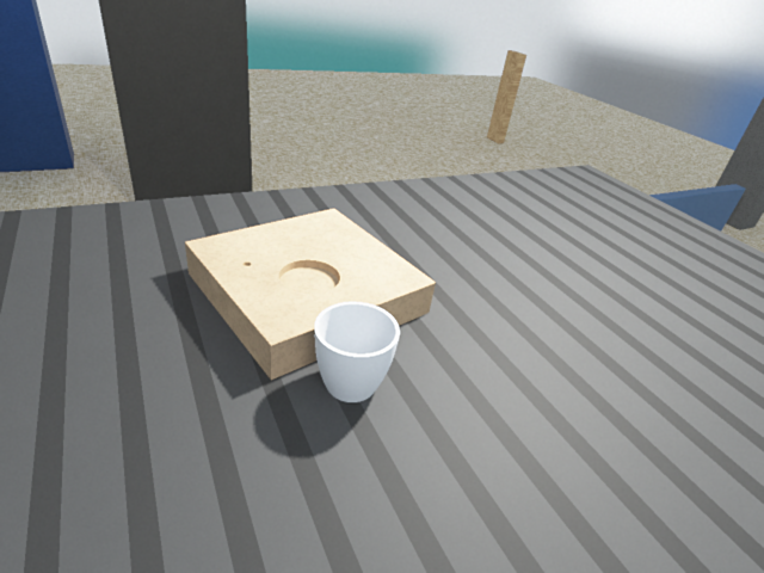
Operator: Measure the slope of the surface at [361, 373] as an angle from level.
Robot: 84°
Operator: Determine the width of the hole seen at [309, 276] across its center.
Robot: 5.1 centimeters
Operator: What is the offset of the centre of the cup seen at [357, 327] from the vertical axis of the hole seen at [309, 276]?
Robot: 9.6 centimeters
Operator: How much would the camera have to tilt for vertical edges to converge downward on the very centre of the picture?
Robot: 56°
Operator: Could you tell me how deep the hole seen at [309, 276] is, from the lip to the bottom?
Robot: 0.8 centimeters
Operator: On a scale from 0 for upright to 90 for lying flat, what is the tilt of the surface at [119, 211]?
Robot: 90°
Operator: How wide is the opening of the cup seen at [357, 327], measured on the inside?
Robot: 5.3 centimeters
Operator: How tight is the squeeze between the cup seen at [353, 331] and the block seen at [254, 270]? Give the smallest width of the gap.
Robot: 0.6 centimeters
